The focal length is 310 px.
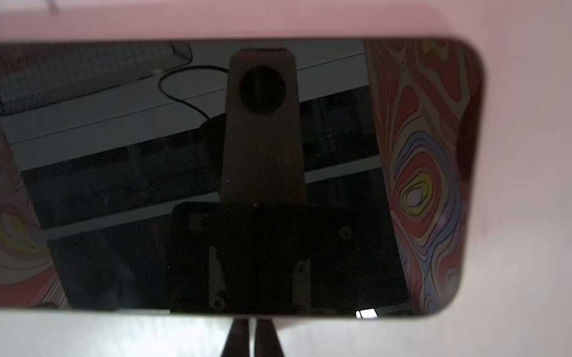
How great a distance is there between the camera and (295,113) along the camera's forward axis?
0.260 ft

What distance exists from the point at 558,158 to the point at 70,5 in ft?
0.46

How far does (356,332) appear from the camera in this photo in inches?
4.16

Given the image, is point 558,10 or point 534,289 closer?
point 558,10

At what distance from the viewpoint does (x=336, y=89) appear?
79 millimetres

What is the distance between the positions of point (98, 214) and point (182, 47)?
0.162ft

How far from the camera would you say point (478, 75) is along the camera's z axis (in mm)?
84

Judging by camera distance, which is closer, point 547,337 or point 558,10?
point 558,10

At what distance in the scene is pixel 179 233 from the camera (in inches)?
3.36

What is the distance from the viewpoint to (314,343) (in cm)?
10.5

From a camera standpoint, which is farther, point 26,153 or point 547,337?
point 547,337

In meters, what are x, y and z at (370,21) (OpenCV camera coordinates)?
(0.022, -0.039, 0.079)

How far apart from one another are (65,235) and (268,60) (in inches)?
2.91

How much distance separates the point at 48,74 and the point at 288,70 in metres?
0.06

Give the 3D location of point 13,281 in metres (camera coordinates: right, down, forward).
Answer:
(-0.082, 0.029, 0.086)

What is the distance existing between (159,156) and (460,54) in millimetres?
83

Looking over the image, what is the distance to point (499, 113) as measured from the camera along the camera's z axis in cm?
8.9

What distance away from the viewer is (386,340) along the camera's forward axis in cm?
10.7

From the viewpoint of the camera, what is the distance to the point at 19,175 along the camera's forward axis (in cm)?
7.7

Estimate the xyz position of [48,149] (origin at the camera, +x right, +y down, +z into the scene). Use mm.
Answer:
(-65, -7, 76)

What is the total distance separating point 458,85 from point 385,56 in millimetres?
21
